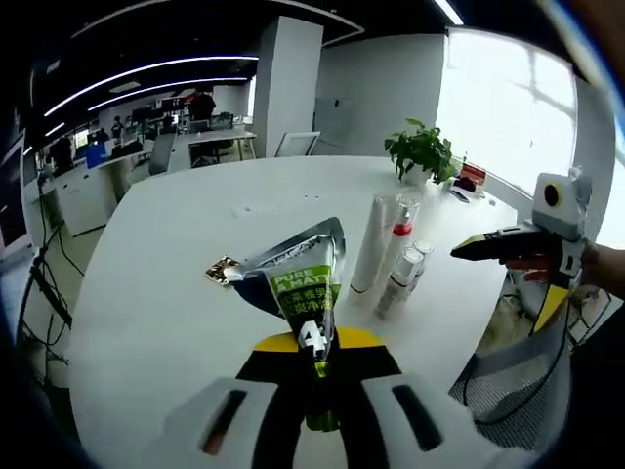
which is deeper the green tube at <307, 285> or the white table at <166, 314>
The white table is farther.
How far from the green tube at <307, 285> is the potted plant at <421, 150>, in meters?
Roughly 0.965 m in a straight line.
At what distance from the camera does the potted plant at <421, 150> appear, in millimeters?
It's about 822 mm away.
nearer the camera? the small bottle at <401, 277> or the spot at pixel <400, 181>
The small bottle at <401, 277>, by the look of it.
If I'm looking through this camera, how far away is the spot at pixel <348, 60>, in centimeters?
About 253.5 cm.
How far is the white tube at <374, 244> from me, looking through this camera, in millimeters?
It's roughly 252 mm from the lens.
